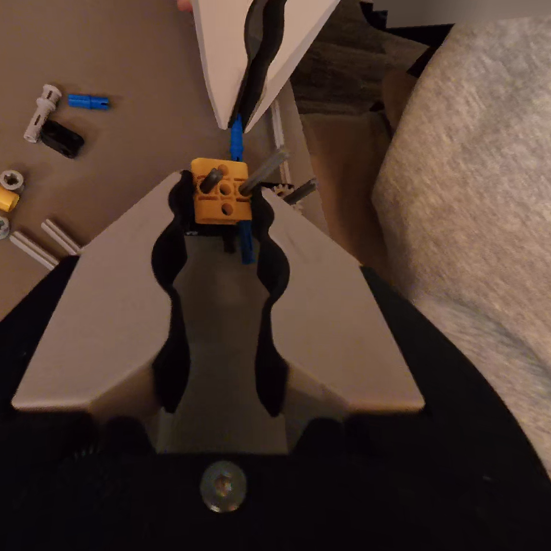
The camera is separated from the spot at pixel [312, 322] by 82 mm.
The depth of the spot at pixel [371, 349] is 78 mm.
The estimated depth of the spot at pixel [264, 90] from the camera is 144 mm.
The estimated depth of the spot at pixel [34, 29] from the camera is 141 mm.
